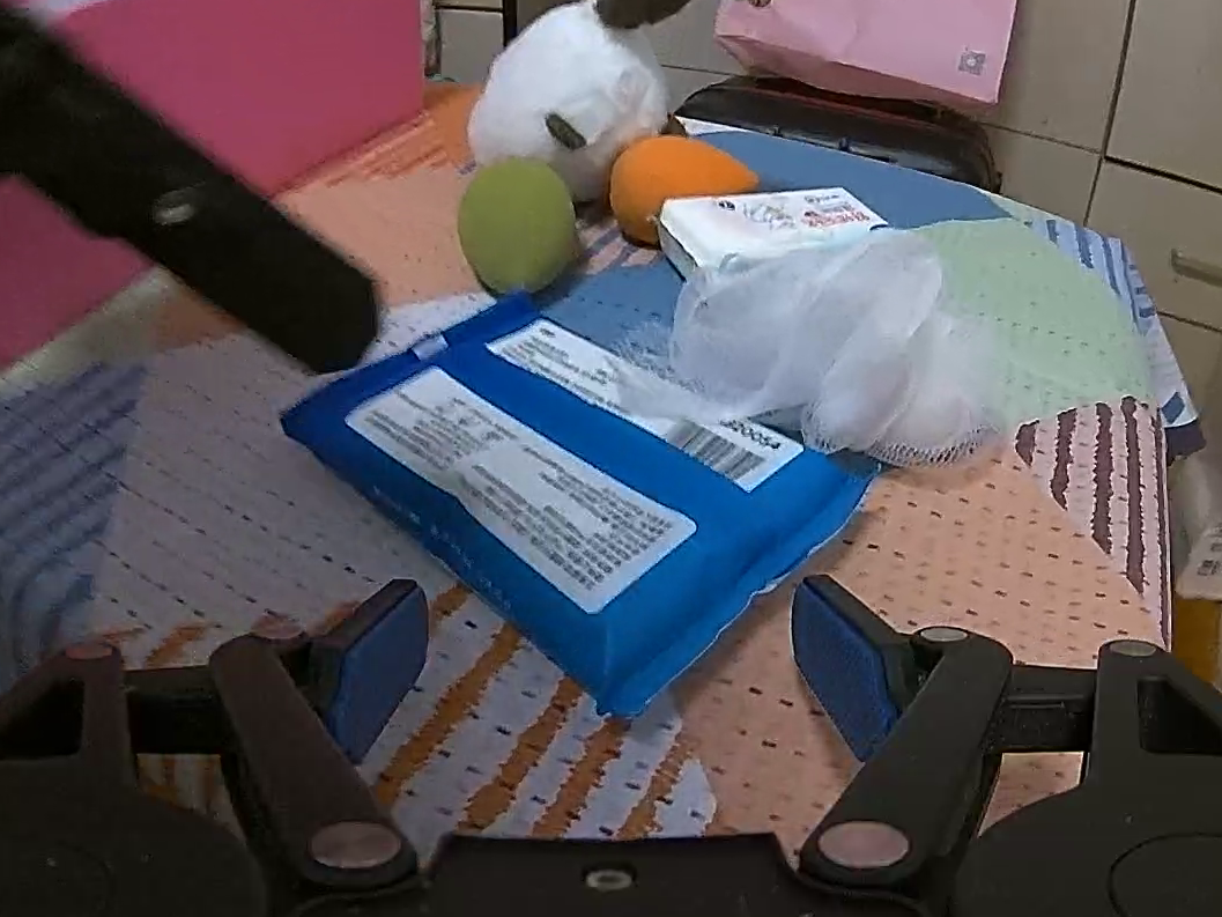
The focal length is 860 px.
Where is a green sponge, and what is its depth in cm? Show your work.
Pixel: (518, 227)
Opposite edges: (459, 243), (575, 212)
Apparent span = sqrt((575 - 459)^2 + (243 - 212)^2) = 120 px
True span ≈ 4.0 cm
Depth = focal length * true span / apparent span = 860 * 4.0 / 120 = 28.7 cm
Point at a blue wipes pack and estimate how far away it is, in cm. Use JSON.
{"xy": [576, 470], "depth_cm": 18.3}
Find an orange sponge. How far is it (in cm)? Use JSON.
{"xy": [674, 180], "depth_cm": 29.5}
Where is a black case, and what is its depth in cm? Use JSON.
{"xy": [853, 128], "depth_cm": 83.4}
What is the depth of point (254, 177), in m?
0.34
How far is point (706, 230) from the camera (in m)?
0.27
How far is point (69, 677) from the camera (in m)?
0.07
